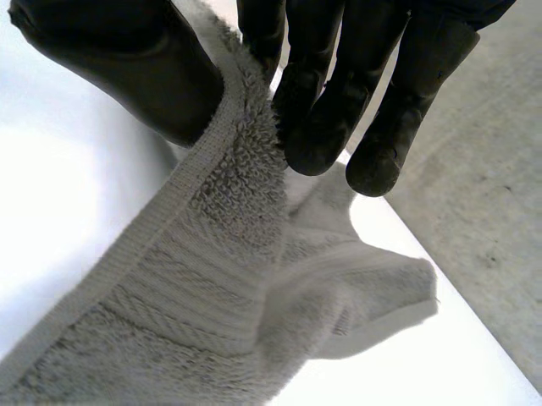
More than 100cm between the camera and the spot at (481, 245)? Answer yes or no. no
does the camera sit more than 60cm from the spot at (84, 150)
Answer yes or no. no
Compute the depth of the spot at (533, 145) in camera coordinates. Somewhere near 51.5cm.
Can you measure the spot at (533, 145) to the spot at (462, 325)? My estimate is 30.0cm.
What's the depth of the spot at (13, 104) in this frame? Its depth is about 23.1cm.
